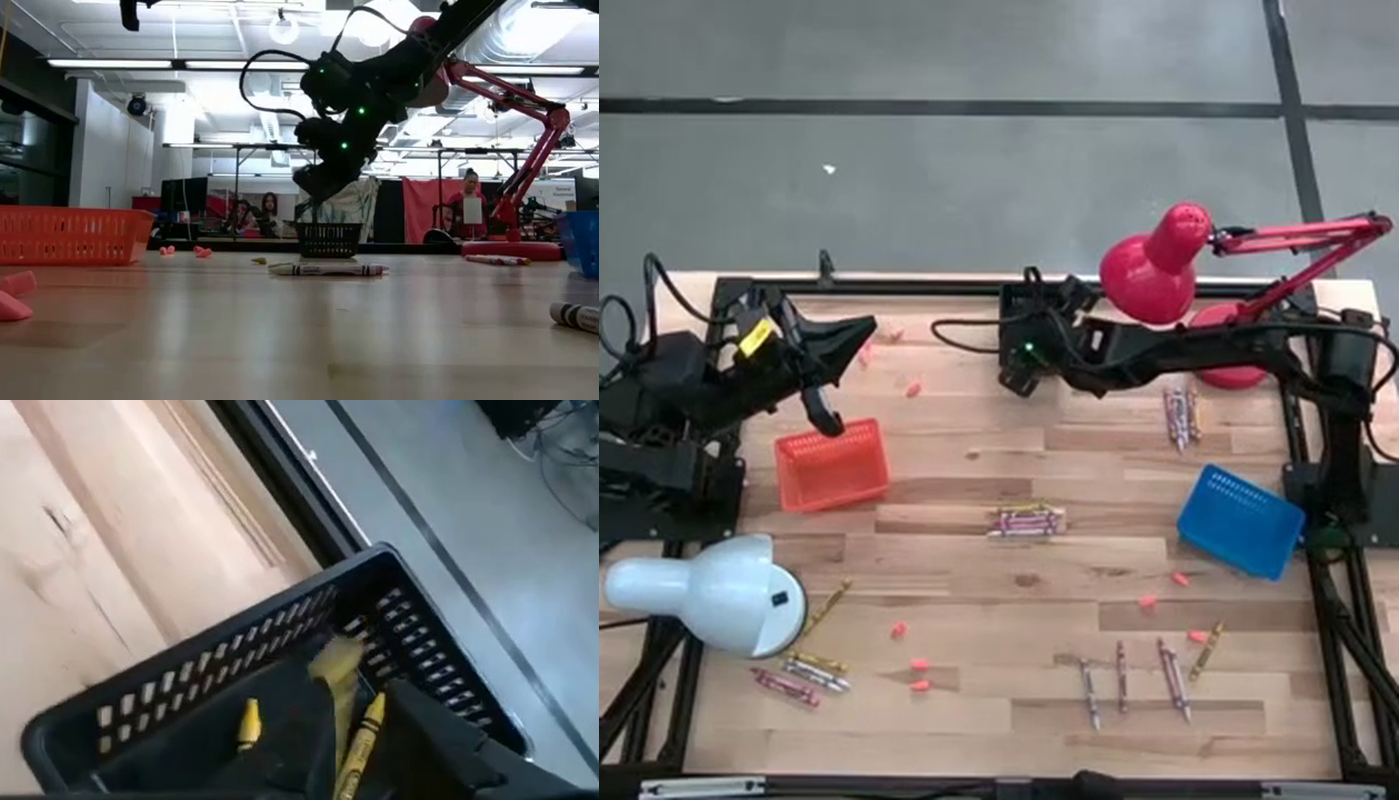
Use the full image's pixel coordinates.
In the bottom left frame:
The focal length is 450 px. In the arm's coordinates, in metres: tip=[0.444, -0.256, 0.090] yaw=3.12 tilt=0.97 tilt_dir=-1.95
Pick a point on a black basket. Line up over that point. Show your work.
Black basket: at (216, 699)
Going straight down, the gripper lands at: (242, 770)
Offset right in the picture ≈ -0.015 m
Offset up in the picture ≈ 0.027 m
Picture right, in the arm's axes = (cos(yaw), sin(yaw)) = (cos(3.12), sin(3.12)) = (-1.000, 0.022)
Picture up, in the arm's axes = (-sin(yaw), cos(yaw)) = (-0.022, -1.000)
Move = offset right · picture right + offset up · picture up = -0.015 · (-1.000, 0.022) + 0.027 · (-0.022, -1.000) = (0.014, -0.027) m
New position = tip + move = (0.444, -0.256) + (0.014, -0.027) = (0.458, -0.283) m
Length of the move = √(0.014² + (-0.027)²) = 0.030 m
Lined up before the move (within 0.02 m)? 0.030 ≥ 0.02, so no
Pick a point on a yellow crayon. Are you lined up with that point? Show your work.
Yellow crayon: at (355, 754)
Going straight down, the gripper lands at: (242, 770)
Offset right in the picture ≈ 0.050 m
Offset up in the picture ≈ 0.010 m
Picture right, in the arm's axes = (cos(yaw), sin(yaw)) = (cos(3.12), sin(3.12)) = (-1.000, 0.022)
Picture up, in the arm's axes = (-sin(yaw), cos(yaw)) = (-0.022, -1.000)
Move = offset right · picture right + offset up · picture up = 0.050 · (-1.000, 0.022) + 0.010 · (-0.022, -1.000) = (-0.050, -0.009) m
New position = tip + move = (0.444, -0.256) + (-0.050, -0.009) = (0.394, -0.265) m
Length of the move = √((-0.050)² + (-0.009)²) = 0.051 m
Lined up (within 0.02 m)? 0.051 ≥ 0.02, so no
